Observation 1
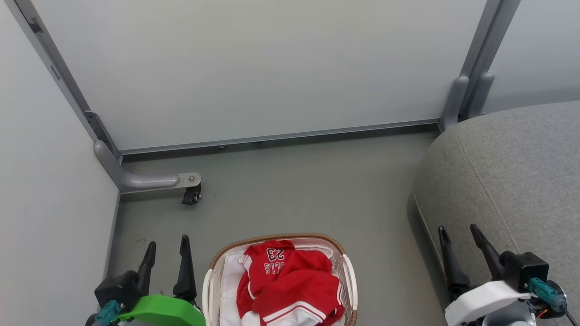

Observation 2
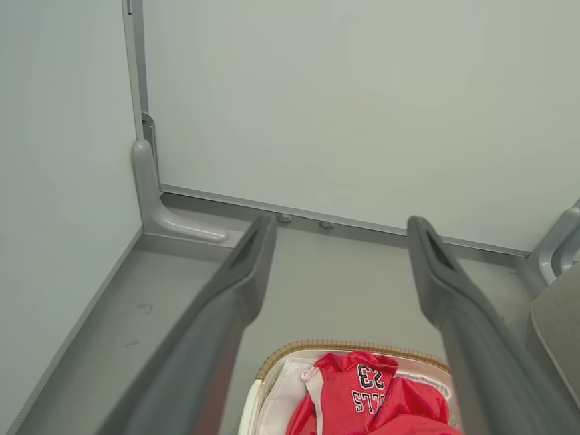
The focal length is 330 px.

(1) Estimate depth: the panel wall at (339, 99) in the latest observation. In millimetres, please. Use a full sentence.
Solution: The camera is 586mm from the panel wall at (339, 99) in the latest observation.
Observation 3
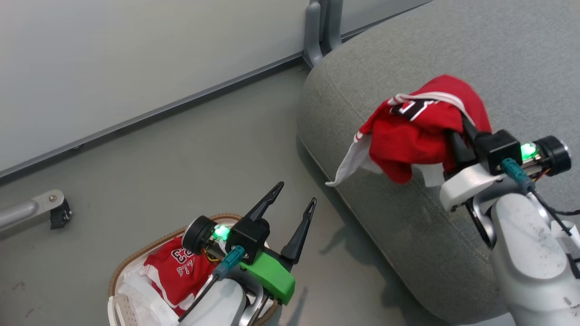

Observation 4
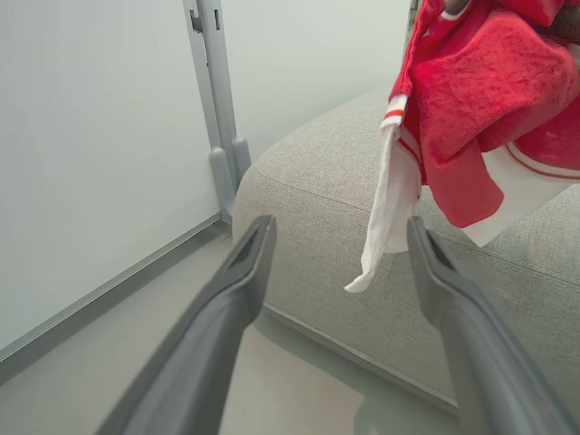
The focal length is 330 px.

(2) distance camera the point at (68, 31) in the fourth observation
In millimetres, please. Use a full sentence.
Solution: The point at (68, 31) in the fourth observation sits about 462mm away.
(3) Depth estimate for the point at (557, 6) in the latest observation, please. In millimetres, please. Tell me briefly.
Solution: It's 149mm away.
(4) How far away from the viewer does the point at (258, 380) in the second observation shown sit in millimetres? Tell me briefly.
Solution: Depth: 389mm.
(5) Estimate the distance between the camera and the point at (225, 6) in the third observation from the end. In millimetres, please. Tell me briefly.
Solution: I'd say 512mm.
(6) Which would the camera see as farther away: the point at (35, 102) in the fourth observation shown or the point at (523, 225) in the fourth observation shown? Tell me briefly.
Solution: That's the point at (35, 102) in the fourth observation shown.
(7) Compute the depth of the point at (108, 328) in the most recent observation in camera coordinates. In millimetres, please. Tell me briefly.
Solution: About 651mm.
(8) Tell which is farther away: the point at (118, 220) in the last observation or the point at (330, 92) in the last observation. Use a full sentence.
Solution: The point at (330, 92) in the last observation, it's more distant.
